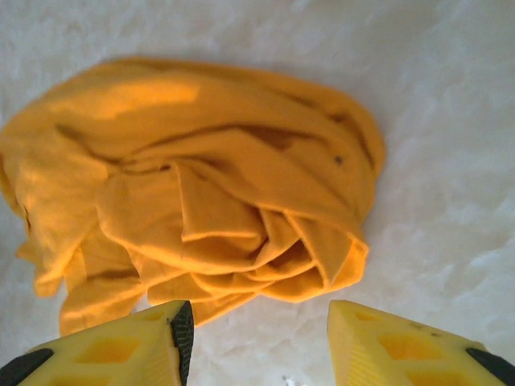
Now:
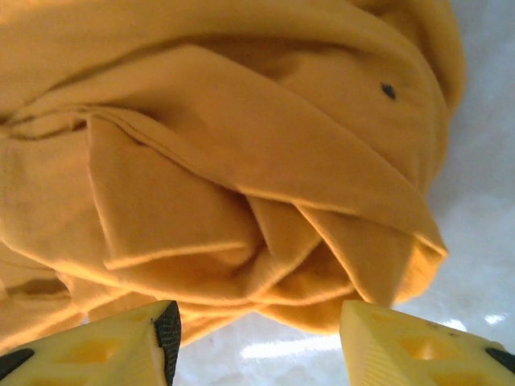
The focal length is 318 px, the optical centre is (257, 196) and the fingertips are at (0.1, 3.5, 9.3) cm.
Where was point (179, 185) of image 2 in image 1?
[224, 201]
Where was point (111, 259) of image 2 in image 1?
[186, 234]
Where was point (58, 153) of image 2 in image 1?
[150, 183]
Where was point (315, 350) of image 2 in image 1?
[299, 323]
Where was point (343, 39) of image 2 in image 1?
[317, 132]
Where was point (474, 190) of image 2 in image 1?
[394, 221]
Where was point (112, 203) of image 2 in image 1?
[190, 206]
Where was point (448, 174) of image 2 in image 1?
[379, 210]
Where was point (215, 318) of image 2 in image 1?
[231, 300]
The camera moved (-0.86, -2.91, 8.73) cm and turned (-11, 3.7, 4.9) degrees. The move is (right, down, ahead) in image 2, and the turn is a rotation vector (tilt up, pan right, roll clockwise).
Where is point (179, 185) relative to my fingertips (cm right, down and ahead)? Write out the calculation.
Same point in image 1: (224, 201)
Lens distortion: small
Corrected for the turn = (224, 201) rotated by (11, -3.7, -4.9) degrees = (200, 143)
Shift in y = 143 − 185 = -42 px
Pixels from centre = 143 − 196 = -53 px
Depth = (focal length × move down − pixels from centre × move ahead) ÷ shift = (318 × (-2.91) − (-53) × 8.73) ÷ (-42) = (-925.38 − (-462.69)) ÷ (-42) = -462.69 ÷ (-42) = 11.0 cm
Right of the camera = (x − centre x) × depth ÷ focal length = (179 − 257) × 11.0 ÷ 318 = -2.7 cm
Down from the camera = (y − centre y) × depth ÷ focal length = (185 − 196) × 11.0 ÷ 318 = -0.4 cm
From the fingertips = (right, down, depth) − fingertips = (-2.7, -0.4, 11.0) − (0.1, 3.5, 9.3) = (-2.8, -3.9, 1.7) cm
Between the fingers? no
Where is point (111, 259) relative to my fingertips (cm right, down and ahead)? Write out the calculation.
Same point in image 1: (186, 234)
Lens distortion: small
Corrected for the turn = (186, 234) rotated by (11, -3.7, -4.9) degrees = (166, 180)
Shift in y = 180 − 259 = -79 px
Pixels from centre = 180 − 196 = -16 px
Depth = (focal length × move down − pixels from centre × move ahead) ÷ shift = (318 × (-2.91) − (-16) × 8.73) ÷ (-79) = (-925.38 − (-139.68)) ÷ (-79) = -785.7 ÷ (-79) = 9.9 cm
Right of the camera = (x − centre x) × depth ÷ focal length = (111 − 257) × 9.9 ÷ 318 = -4.5 cm
Down from the camera = (y − centre y) × depth ÷ focal length = (259 − 196) × 9.9 ÷ 318 = 2.0 cm
From the fingertips = (right, down, depth) − fingertips = (-4.5, 2.0, 9.9) − (0.1, 3.5, 9.3) = (-4.6, -1.5, 0.6) cm
Between the fingers? maybe
